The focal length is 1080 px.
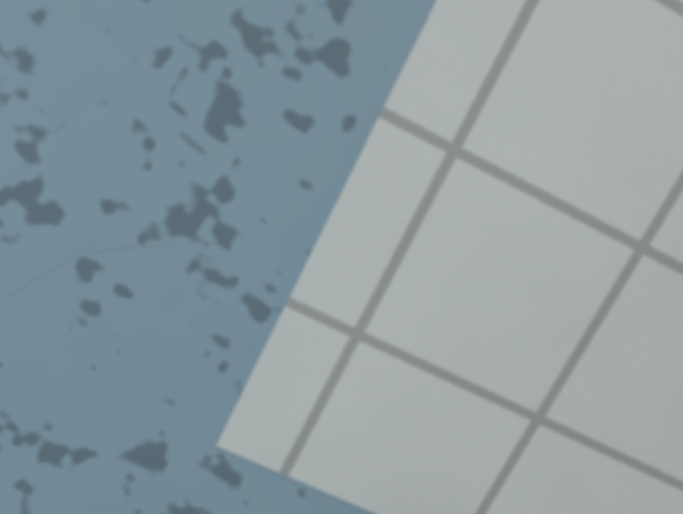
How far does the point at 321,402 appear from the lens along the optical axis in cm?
18.6

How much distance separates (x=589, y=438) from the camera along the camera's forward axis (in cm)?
18.5

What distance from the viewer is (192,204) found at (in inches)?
7.02

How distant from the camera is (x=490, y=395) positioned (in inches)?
7.23

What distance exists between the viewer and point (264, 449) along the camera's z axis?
0.621 ft

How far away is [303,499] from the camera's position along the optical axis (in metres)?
0.19

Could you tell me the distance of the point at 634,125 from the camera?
0.17m

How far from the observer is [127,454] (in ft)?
0.63
